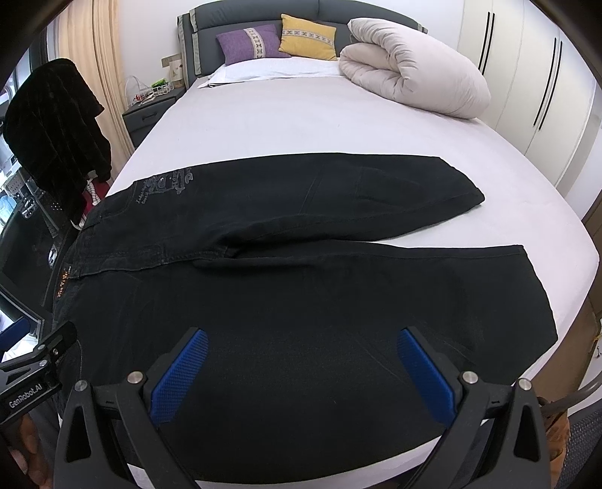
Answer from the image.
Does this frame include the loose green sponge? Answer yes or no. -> no
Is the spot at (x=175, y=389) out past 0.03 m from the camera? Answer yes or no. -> yes
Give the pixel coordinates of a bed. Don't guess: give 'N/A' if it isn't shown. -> (x=309, y=113)
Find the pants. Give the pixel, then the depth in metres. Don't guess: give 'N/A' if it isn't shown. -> (x=301, y=271), 0.268 m
